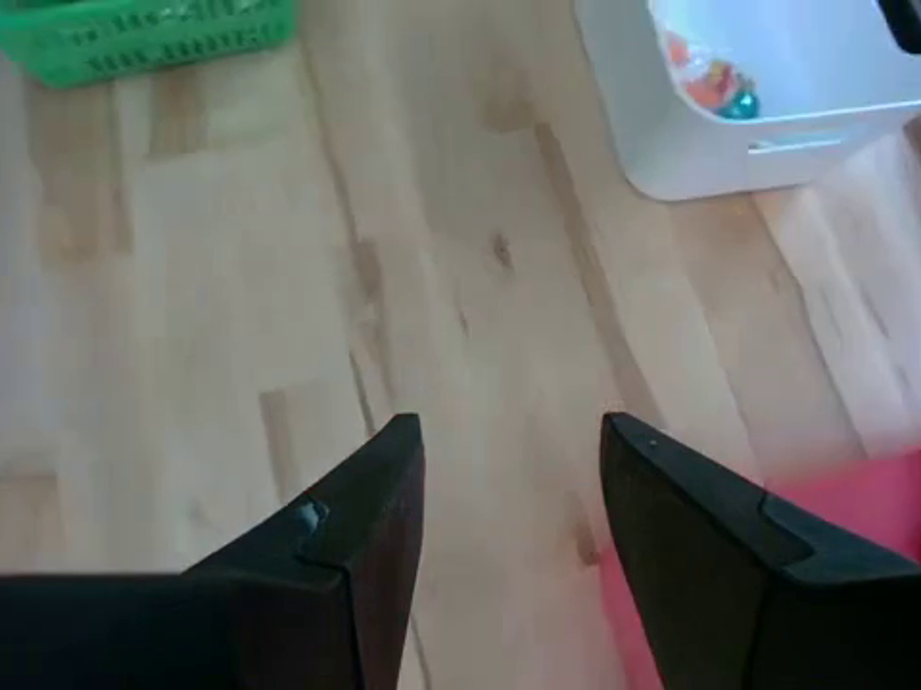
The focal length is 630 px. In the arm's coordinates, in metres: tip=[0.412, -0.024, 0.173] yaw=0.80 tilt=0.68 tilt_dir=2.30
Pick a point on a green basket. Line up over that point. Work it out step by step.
Green basket: pixel (81, 41)
Going straight down, the gripper lands at: (469, 507)
Error right in the picture ≈ -0.181 m
Error up in the picture ≈ 0.202 m
Picture right, in the arm's axes = (cos(yaw), sin(yaw)) = (cos(0.80), sin(0.80)) = (0.697, 0.717)
Picture up, in the arm's axes = (-sin(yaw), cos(yaw)) = (-0.717, 0.697)
Move = error right · picture right + error up · picture up = -0.181 · (0.697, 0.717) + 0.202 · (-0.717, 0.697) = (-0.271, 0.011) m
Target = tip + move = (0.412, -0.024) + (-0.271, 0.011) = (0.141, -0.013) m
Length of the move = √((-0.271)² + 0.011²) = 0.271 m
Lined up already (within 0.02 m)? 0.271 ≥ 0.02, so no
